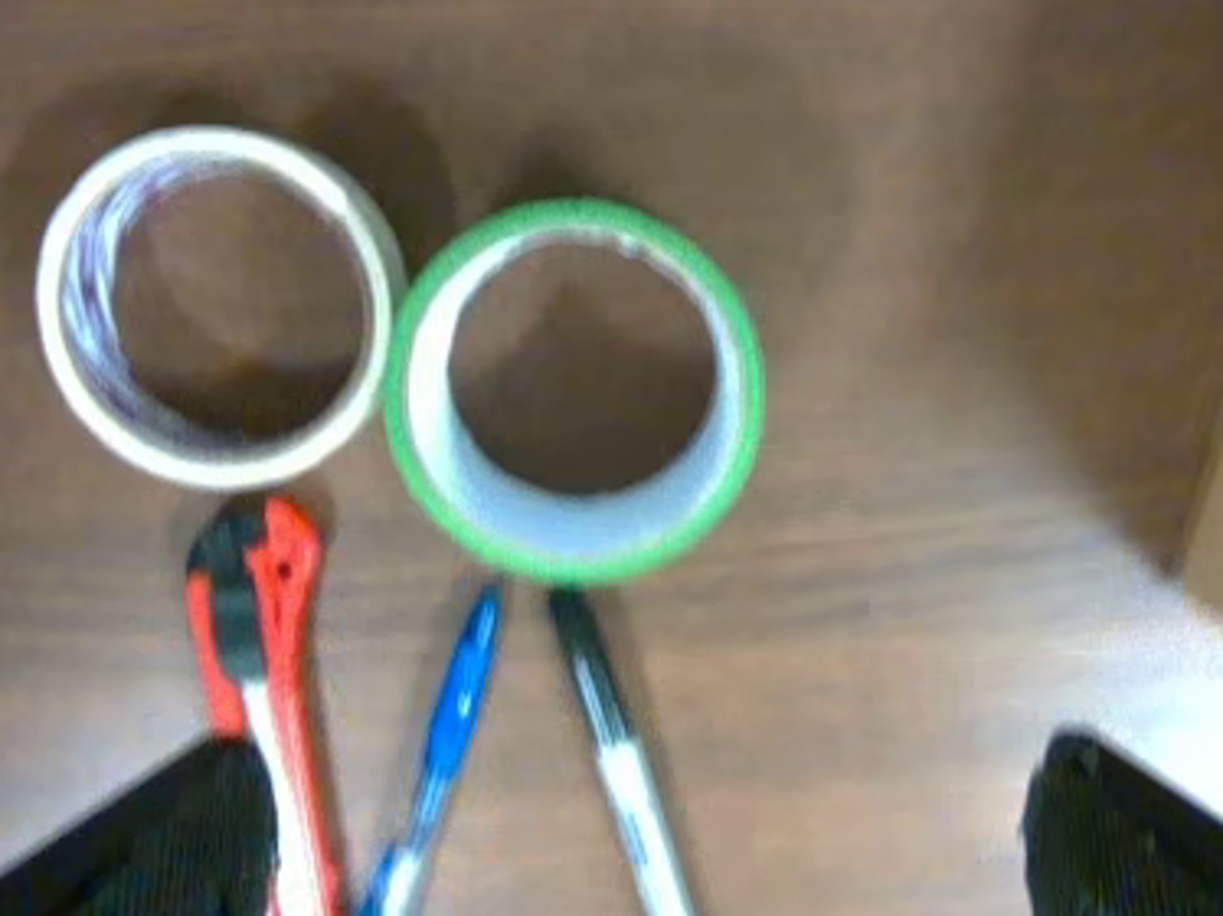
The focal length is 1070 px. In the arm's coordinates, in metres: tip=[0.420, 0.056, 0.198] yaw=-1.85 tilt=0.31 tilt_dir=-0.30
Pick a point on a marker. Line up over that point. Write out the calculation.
Marker: at (619, 754)
Spot straight below the gripper: (655, 416)
Gap right in the picture: about -0.010 m
Gap up in the picture: about -0.097 m
Picture right, in the arm's axes = (cos(yaw), sin(yaw)) = (cos(-1.85), sin(-1.85)) = (-0.276, -0.961)
Picture up, in the arm's axes = (-sin(yaw), cos(yaw)) = (0.961, -0.276)
Move = gap right * picture right + gap up * picture up = -0.010 * (-0.276, -0.961) + (-0.097) * (0.961, -0.276) = (-0.090, 0.036) m
New position = tip + move = (0.420, 0.056) + (-0.090, 0.036) = (0.330, 0.092) m
Distance to move = sqrt((-0.090)^2 + 0.036^2) = 0.097 m
Lined up before the move (within 0.02 m)? 0.097 >= 0.02, so no
